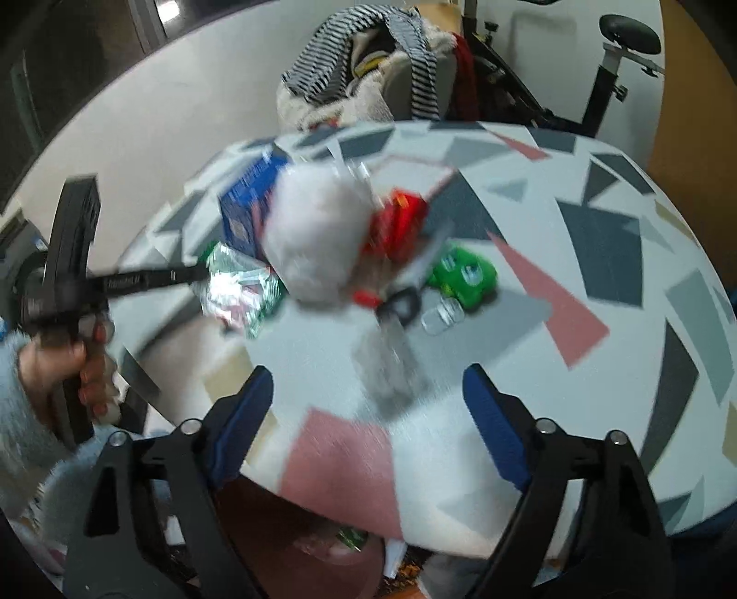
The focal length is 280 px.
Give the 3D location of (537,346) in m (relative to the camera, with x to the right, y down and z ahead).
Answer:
(0.113, 0.034, 0.165)

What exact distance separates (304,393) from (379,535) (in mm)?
107

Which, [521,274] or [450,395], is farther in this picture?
[521,274]

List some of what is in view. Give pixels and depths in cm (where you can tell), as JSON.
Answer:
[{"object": "red packet", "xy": [396, 226], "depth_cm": 21.7}, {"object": "blurred grey scrap", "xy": [391, 364], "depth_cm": 18.0}, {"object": "green packet", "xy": [465, 276], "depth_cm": 18.9}, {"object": "exercise bike", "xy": [617, 60]}]

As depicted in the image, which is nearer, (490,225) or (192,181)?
(490,225)

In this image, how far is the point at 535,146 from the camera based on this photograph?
342 mm

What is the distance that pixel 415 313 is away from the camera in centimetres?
20.2

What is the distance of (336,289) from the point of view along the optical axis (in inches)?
8.53

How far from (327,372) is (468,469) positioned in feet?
0.367

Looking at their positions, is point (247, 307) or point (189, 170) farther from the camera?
point (189, 170)

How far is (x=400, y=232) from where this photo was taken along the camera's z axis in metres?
0.216

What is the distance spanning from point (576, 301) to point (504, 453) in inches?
6.40

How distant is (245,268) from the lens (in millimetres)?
253

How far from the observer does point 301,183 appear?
0.631 ft

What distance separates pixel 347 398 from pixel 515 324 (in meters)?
0.125

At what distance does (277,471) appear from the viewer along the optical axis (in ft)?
0.500

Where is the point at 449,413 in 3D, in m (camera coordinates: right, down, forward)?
(0.048, 0.070, 0.155)

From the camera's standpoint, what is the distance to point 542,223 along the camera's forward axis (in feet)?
0.768
